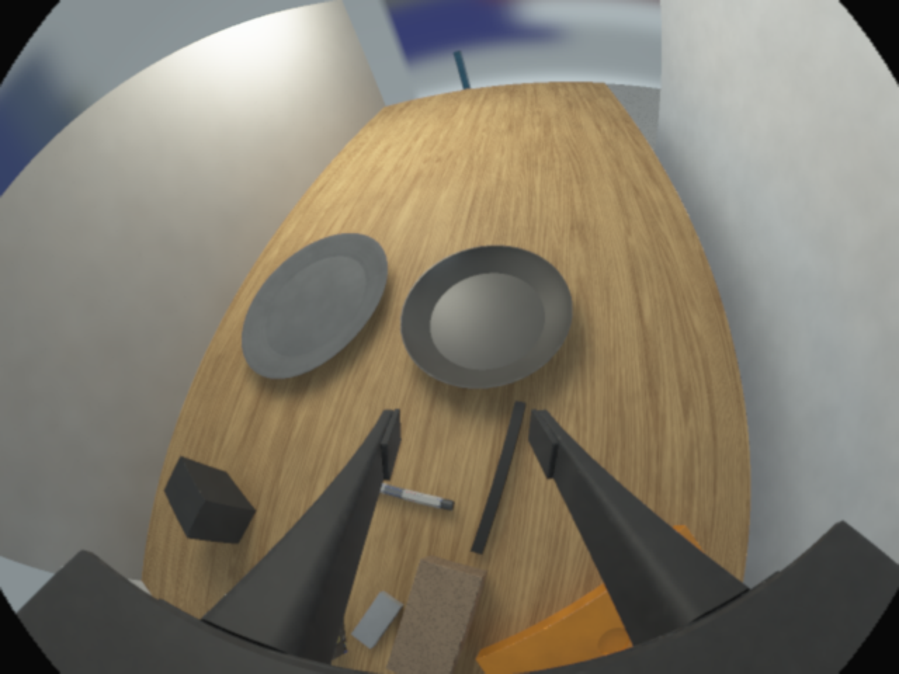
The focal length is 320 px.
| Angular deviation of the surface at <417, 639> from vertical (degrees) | 90° |
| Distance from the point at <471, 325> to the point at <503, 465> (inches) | 6 inches |
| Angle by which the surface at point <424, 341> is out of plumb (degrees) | 57° |
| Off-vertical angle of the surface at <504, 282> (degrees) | 90° |
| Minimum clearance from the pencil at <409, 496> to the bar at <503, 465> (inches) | 1 inch |
